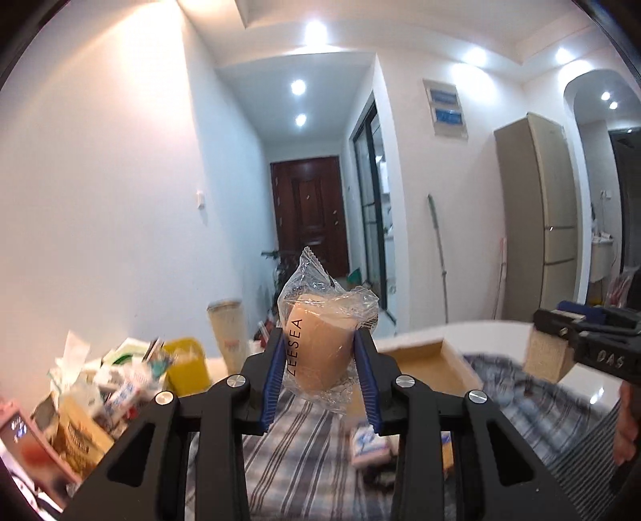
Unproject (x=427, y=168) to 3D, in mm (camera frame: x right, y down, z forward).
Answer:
(748, -709, 1493)

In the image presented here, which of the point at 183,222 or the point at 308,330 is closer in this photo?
the point at 308,330

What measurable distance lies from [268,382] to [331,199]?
14.050 feet

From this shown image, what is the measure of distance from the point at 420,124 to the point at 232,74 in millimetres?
1550

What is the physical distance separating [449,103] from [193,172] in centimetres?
187.7

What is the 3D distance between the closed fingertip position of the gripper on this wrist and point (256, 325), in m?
2.244

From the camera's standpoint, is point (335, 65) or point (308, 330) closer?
point (308, 330)

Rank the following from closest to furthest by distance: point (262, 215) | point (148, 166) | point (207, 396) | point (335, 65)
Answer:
point (207, 396) → point (148, 166) → point (335, 65) → point (262, 215)

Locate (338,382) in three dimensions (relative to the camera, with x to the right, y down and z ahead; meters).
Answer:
(0.009, 0.056, 0.115)

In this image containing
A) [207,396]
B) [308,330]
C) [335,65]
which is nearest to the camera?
[207,396]

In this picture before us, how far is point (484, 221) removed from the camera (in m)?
1.566

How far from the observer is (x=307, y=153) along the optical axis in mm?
3953

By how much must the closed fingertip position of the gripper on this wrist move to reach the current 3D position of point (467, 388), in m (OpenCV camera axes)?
(0.266, 0.178, 0.218)

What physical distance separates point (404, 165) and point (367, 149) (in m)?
1.253

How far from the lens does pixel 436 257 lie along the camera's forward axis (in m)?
1.595

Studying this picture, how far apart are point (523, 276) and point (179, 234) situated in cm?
227.3

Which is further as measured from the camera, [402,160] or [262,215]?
[262,215]

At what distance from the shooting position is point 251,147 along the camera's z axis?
2.599m

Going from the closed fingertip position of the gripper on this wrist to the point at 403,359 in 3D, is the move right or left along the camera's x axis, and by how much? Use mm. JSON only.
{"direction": "right", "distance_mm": 179}

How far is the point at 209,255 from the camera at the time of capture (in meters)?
1.365

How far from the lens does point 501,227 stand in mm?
1579

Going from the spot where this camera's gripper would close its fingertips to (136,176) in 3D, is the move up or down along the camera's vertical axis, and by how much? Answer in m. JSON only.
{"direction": "up", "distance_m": 0.377}

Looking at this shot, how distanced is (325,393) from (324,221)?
4211 millimetres

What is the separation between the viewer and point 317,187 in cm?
411.0

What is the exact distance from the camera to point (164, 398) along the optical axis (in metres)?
0.058

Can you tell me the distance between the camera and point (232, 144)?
188.3 centimetres

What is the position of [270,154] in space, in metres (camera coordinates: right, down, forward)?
(-0.863, -2.015, 3.904)
